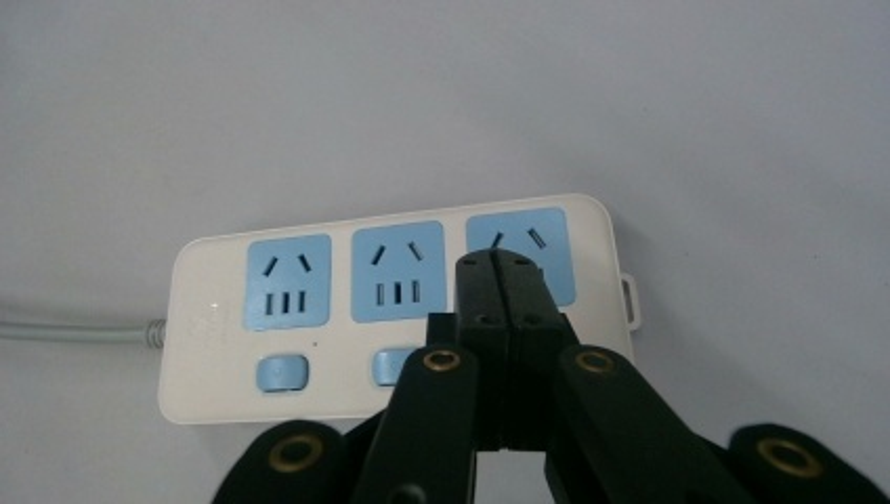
[request] To get the power strip centred in the shot as soon as possible, should the camera turn right or left?
[reply] Left
[request] Starting from the middle of the photo, should the arm slide right or left to touch the power strip?
[reply] Left
[request] If a spotlight crossed the photo starting at the left edge, would it light the blue switch button at 282,370 before or after lighting the centre?
[reply] Before
